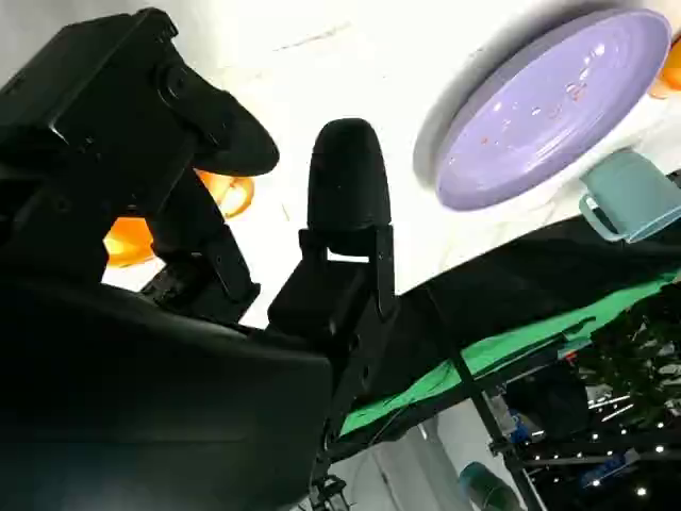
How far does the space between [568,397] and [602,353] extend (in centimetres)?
79.7

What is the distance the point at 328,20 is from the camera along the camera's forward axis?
20.5 centimetres

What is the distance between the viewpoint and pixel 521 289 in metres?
0.896

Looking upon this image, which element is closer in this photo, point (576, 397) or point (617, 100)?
point (617, 100)

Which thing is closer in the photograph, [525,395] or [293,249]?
[293,249]

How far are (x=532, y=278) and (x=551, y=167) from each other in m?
0.551

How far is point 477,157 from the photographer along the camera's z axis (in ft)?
1.200

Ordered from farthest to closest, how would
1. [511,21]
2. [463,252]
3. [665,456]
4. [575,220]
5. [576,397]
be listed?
[665,456]
[576,397]
[575,220]
[463,252]
[511,21]

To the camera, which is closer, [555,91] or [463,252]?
[555,91]

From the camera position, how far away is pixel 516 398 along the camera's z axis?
3431mm

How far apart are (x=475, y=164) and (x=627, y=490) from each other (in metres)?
5.669

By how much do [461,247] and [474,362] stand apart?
0.538m

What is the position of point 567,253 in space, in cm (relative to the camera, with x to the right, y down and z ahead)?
(49.6, -1.3, 90.6)

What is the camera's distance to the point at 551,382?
3.101 meters

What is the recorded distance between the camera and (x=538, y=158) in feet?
1.317

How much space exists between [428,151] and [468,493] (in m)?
1.351

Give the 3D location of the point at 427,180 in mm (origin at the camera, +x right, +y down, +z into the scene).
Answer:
(77, -71, 373)

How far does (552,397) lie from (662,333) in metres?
1.218

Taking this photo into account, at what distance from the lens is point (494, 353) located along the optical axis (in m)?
1.011

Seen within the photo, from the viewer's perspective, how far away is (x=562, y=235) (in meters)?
0.897

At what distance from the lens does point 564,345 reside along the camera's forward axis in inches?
52.87

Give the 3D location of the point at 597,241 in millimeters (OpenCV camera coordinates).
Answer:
(561, -41, 904)

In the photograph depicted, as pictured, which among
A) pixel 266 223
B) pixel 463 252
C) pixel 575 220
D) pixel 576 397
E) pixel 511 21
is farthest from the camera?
pixel 576 397
